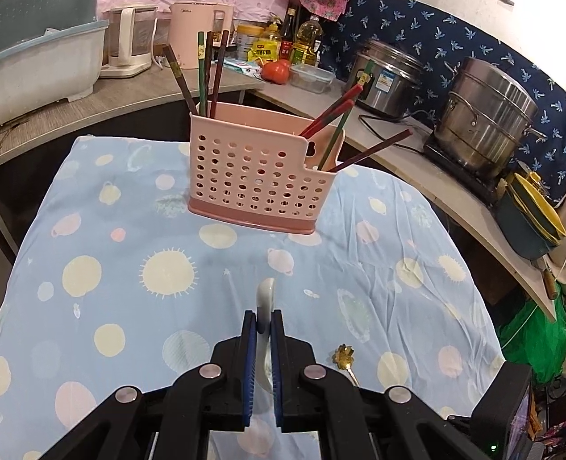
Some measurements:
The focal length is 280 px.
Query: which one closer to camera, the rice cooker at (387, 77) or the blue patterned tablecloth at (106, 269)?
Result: the blue patterned tablecloth
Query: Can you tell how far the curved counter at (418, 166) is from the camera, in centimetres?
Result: around 65.8 centimetres
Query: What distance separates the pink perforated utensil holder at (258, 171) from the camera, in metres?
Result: around 0.321 metres
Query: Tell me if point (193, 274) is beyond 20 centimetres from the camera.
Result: yes
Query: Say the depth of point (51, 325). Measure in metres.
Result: around 0.198 metres
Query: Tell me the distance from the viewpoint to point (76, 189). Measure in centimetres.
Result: around 32.6 centimetres
